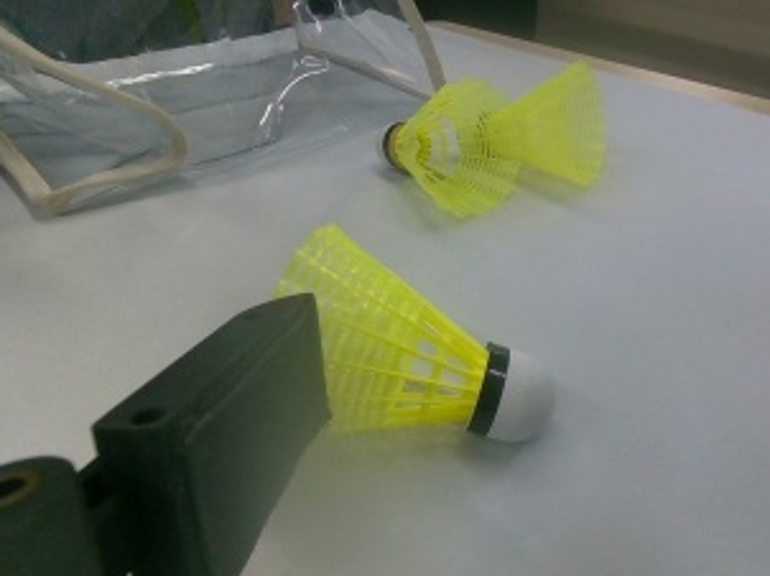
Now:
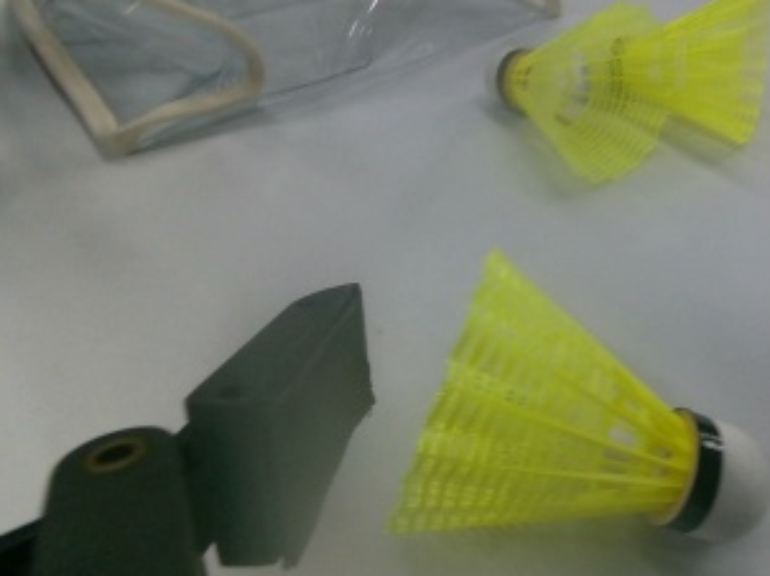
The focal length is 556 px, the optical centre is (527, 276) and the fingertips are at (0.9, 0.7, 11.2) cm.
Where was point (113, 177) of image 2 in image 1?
[44, 232]
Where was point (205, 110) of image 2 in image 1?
[132, 178]
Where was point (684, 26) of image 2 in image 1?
[528, 100]
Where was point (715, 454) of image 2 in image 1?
[501, 379]
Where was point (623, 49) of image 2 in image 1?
[483, 118]
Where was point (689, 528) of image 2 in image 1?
[485, 432]
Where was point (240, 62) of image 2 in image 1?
[167, 140]
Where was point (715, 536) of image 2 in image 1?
[507, 438]
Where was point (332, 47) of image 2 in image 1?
[248, 130]
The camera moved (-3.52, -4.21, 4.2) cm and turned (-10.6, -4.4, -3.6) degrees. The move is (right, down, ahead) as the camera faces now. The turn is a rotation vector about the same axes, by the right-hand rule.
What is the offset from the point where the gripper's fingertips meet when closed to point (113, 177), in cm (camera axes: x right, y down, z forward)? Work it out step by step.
Match in image 1: (44, 232)
Lens distortion: small
With the camera's turn undone = (44, 232) rotated by (10.6, 4.4, 3.6) degrees = (106, 103)
Parallax in y = 103 − 177 = -74 px
Pixels from centre = 103 − 276 = -173 px
Depth = (focal length × move down − pixels from centre × move ahead) ÷ parallax = (556 × (-4.21) − (-173) × 4.2) ÷ (-74) = (-2340.76 − (-726.6)) ÷ (-74) = -1614.16 ÷ (-74) = 21.8 cm
Right of the camera ≈ -16.4 cm
Down from the camera ≈ -4.0 cm
From the fingertips = (right, down, depth) − fingertips = (-16.4, -4.0, 21.8) − (0.9, 0.7, 11.2) = (-17.3, -4.7, 10.6) cm
Between the fingers? no
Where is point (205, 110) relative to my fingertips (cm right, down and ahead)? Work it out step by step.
Match in image 1: (132, 178)
Lens distortion: small
With the camera's turn undone = (132, 178) rotated by (10.6, 4.4, 3.6) degrees = (184, 51)
Parallax in y = 51 − 110 = -59 px
Pixels from centre = 51 − 276 = -225 px
Depth = (focal length × move down − pixels from centre × move ahead) ÷ parallax = (556 × (-4.21) − (-225) × 4.2) ÷ (-59) = (-2340.76 − (-945)) ÷ (-59) = -1395.76 ÷ (-59) = 23.7 cm
Right of the camera ≈ -13.9 cm
Down from the camera ≈ -7.1 cm
From the fingertips = (right, down, depth) − fingertips = (-13.9, -7.1, 23.7) − (0.9, 0.7, 11.2) = (-14.8, -7.8, 12.5) cm
Between the fingers? no
